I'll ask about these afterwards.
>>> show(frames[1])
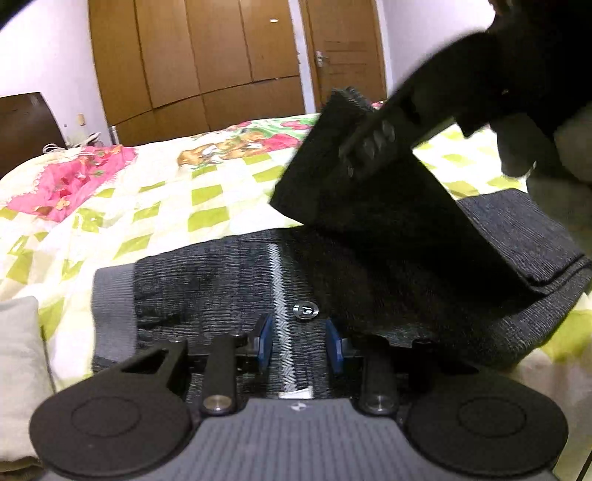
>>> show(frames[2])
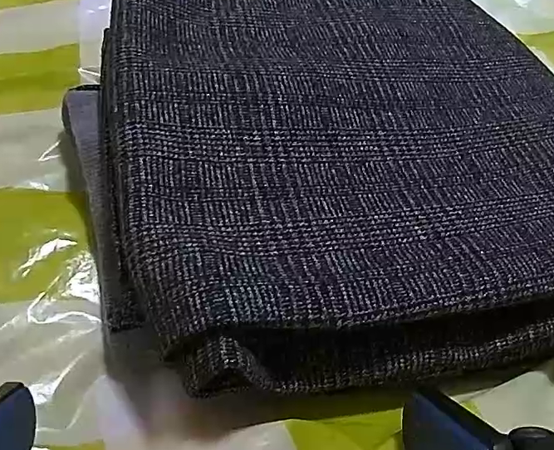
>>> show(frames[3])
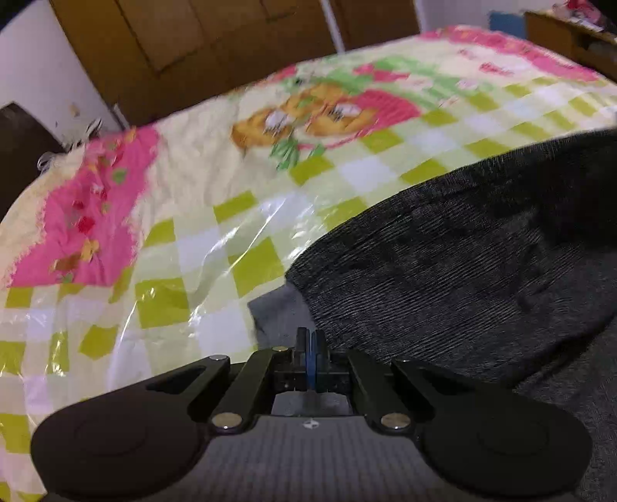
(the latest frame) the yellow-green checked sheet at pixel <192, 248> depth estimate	32.1 centimeters
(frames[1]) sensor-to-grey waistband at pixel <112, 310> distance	16.6 centimeters
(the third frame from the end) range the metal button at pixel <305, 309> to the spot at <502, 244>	17.0 centimeters
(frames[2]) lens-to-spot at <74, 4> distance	34.9 centimeters
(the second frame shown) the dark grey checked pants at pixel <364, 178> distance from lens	22.0 centimeters
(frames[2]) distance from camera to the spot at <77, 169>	24.7 centimeters
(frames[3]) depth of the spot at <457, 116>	37.1 centimeters
